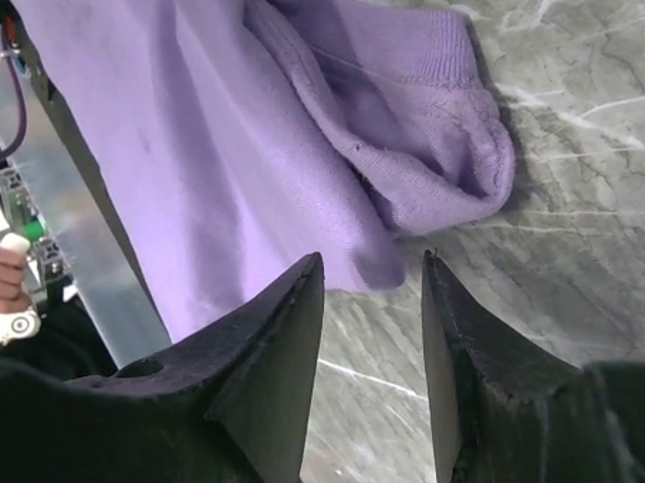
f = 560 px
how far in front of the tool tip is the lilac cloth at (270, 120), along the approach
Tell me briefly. Looks like 3.2cm.
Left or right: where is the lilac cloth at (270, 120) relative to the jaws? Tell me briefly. Easy: left.
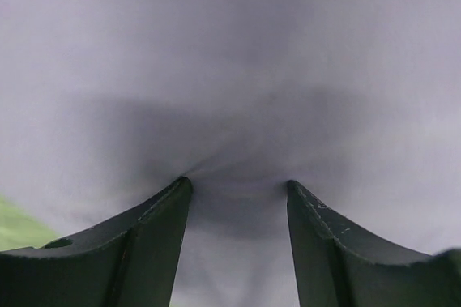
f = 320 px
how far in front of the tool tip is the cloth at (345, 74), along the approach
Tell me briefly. Looks like 3.9cm.
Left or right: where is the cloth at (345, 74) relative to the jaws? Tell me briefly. Easy: right.
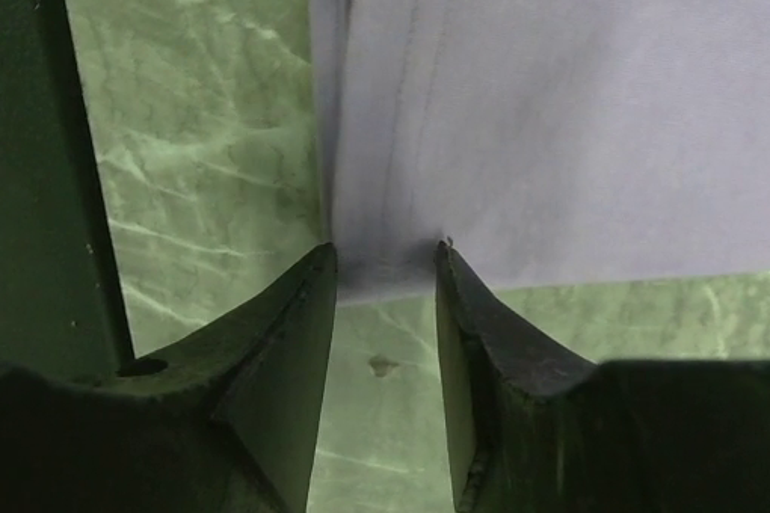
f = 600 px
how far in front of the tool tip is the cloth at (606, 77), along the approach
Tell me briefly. Looks like 2.7cm.
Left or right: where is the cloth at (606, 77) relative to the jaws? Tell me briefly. Easy: right.
